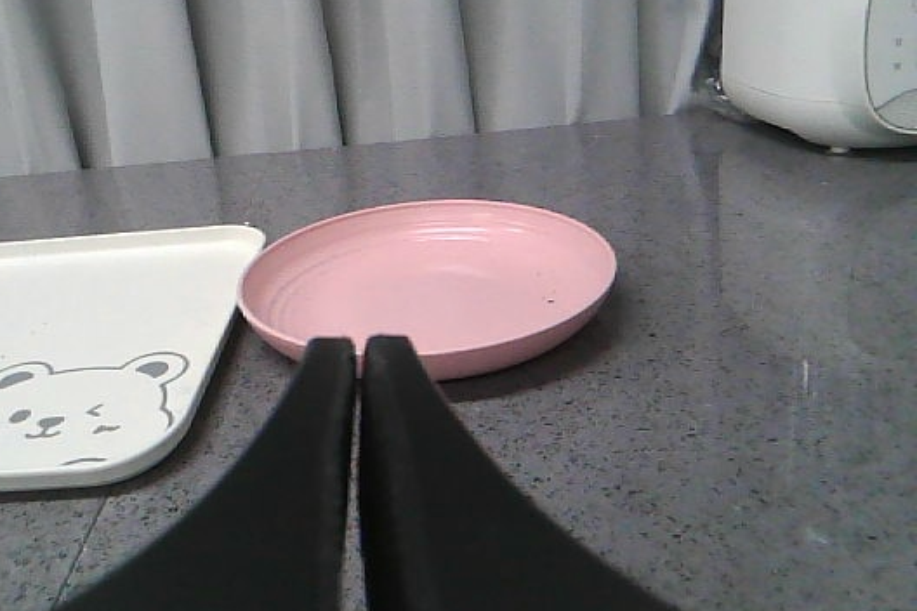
The large cream rectangular plastic tray @ 32,363 has a depth from the camera of 45 centimeters.
In the left-right direction, the large cream rectangular plastic tray @ 32,363 is displaced from the claw by 17 centimeters left.
